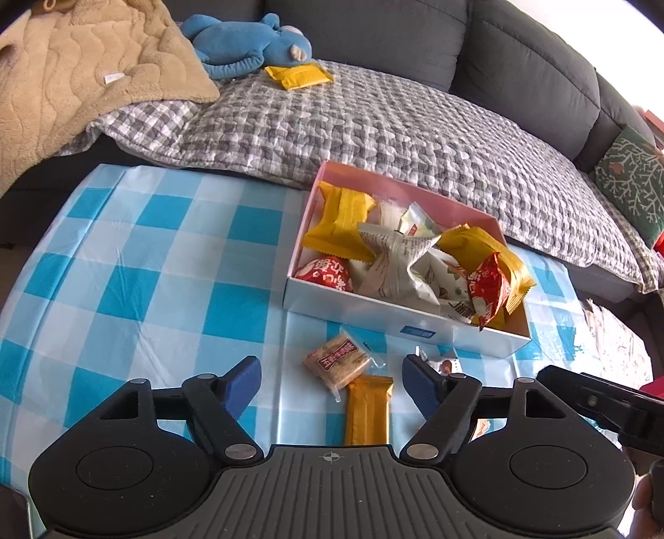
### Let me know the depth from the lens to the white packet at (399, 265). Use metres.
0.252 metres

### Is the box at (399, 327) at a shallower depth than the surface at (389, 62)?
yep

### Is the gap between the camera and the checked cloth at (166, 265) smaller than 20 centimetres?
nope

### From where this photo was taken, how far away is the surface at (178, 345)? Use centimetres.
23.5 centimetres

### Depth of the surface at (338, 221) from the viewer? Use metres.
0.294 metres

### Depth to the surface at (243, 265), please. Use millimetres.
298 millimetres

